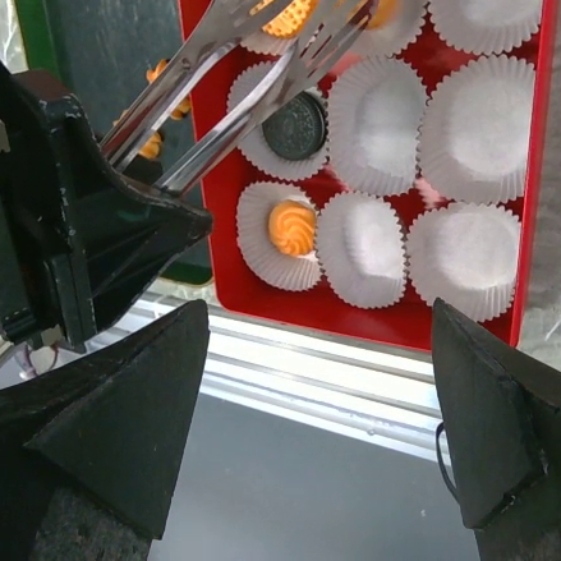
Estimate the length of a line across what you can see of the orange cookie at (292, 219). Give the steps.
Actual size ≈ 3.9 cm
Endpoints: (292, 201), (292, 254)
Size in pixels = 254 - 201 = 53 px
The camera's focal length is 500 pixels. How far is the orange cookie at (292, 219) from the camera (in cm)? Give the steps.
Depth = focal length · actual size / size in pixels = 500 · 3.9 / 53 = 36.8 cm
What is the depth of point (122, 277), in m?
0.206
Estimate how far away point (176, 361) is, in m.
0.120
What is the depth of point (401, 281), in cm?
33.2
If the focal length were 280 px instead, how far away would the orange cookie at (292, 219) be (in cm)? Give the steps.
Depth = focal length · actual size / size in pixels = 280 · 3.9 / 53 = 20.6 cm
